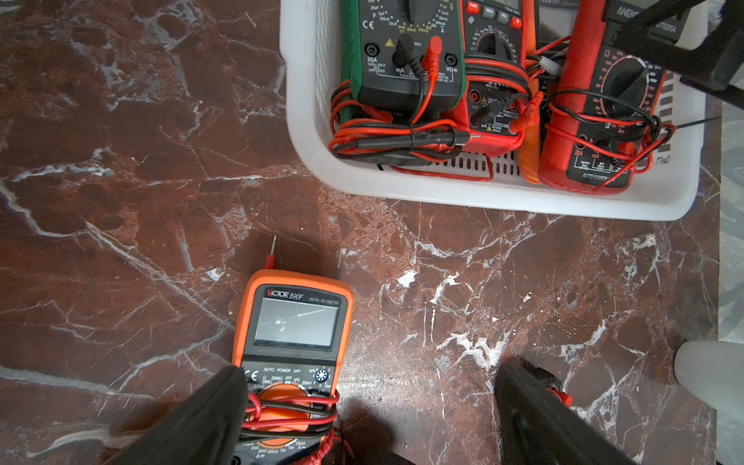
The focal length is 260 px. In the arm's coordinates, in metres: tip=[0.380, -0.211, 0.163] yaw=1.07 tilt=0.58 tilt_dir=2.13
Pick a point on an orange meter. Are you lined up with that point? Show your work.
Orange meter: pixel (295, 307)
Where the gripper would land: (327, 306)
Gap right in the picture ≈ -0.023 m
Gap up in the picture ≈ 0.001 m
Picture right, in the arm's axes = (cos(yaw), sin(yaw)) = (cos(1.07), sin(1.07)) = (0.480, 0.877)
Picture up, in the arm's axes = (-sin(yaw), cos(yaw)) = (-0.877, 0.480)
Move = gap right × picture right + gap up × picture up = -0.023 × (0.480, 0.877) + 0.001 × (-0.877, 0.480) = (-0.012, -0.020) m
Goal = tip + move = (0.380, -0.211) + (-0.012, -0.020) = (0.368, -0.231) m
Length of the move = √((-0.012)² + (-0.020)²) = 0.023 m
Lined up (within 0.02 m)? 0.023 ≥ 0.02, so no
